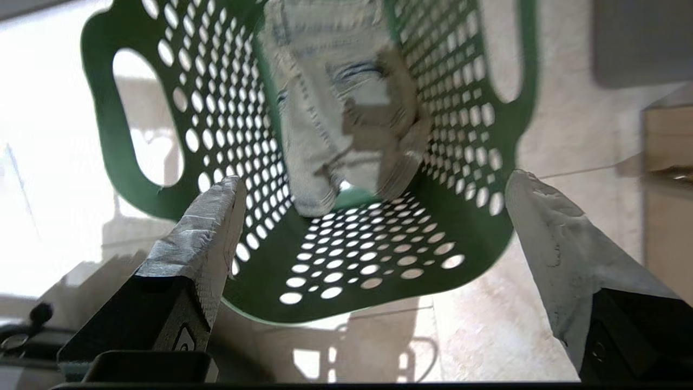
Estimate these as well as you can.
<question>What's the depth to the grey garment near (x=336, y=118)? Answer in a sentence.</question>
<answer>Seen from the camera, the grey garment near (x=336, y=118) lies at a depth of 19.6 inches.</answer>
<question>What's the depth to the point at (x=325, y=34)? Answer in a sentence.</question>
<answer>Seen from the camera, the point at (x=325, y=34) lies at a depth of 19.8 inches.</answer>
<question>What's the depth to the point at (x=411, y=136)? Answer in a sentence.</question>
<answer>Seen from the camera, the point at (x=411, y=136) lies at a depth of 19.7 inches.</answer>
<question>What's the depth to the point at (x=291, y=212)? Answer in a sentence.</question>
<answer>Seen from the camera, the point at (x=291, y=212) lies at a depth of 20.4 inches.</answer>
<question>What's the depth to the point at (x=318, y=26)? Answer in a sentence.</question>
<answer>Seen from the camera, the point at (x=318, y=26) lies at a depth of 19.7 inches.</answer>
